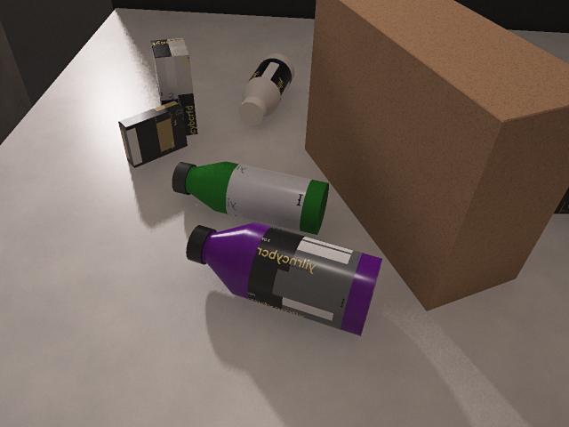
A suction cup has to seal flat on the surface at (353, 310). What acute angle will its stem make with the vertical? about 65°
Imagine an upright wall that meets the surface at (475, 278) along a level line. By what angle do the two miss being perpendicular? about 90°
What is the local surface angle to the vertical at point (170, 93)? about 0°
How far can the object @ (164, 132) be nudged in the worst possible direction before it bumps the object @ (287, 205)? about 6 centimetres
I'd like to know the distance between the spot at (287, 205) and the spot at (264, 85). about 20 centimetres
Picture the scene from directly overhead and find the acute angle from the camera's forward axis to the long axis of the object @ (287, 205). about 75°
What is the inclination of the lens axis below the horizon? about 43°
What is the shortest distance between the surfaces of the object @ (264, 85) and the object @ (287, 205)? about 11 centimetres
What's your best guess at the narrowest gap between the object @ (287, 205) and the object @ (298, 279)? about 3 centimetres
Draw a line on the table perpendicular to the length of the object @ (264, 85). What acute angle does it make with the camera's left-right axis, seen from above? about 13°
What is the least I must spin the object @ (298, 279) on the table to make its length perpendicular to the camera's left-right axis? about 71°
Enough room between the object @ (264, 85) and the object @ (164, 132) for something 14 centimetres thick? nope
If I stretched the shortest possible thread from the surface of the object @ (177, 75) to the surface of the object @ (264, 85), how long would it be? about 5 centimetres
